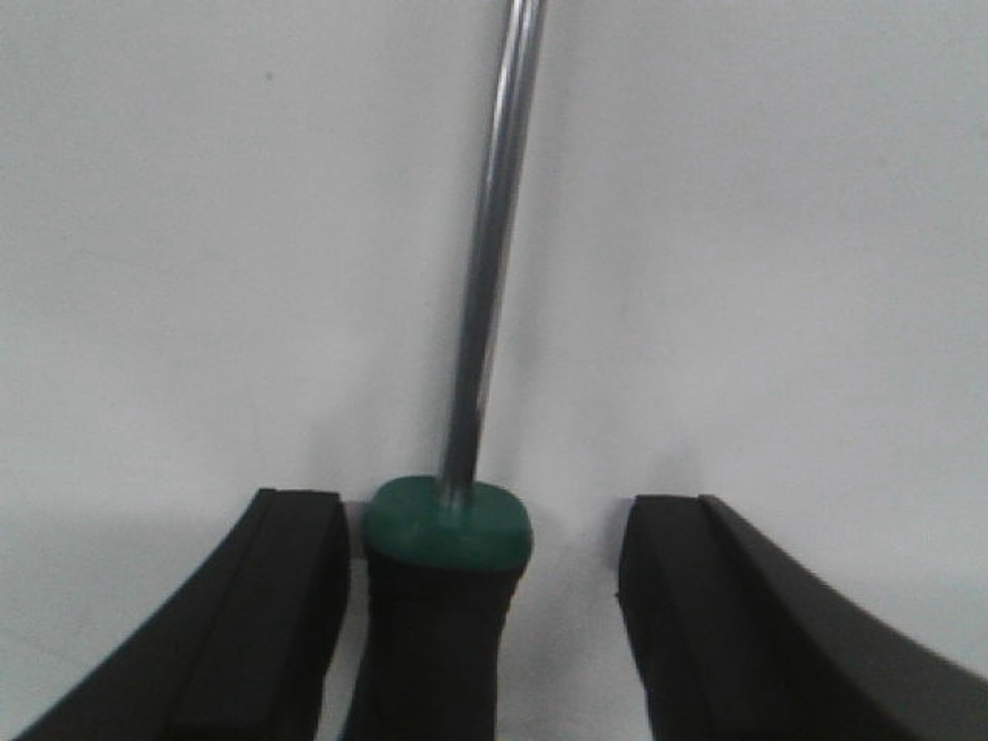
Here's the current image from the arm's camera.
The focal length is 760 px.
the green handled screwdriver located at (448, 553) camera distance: 11.0 centimetres
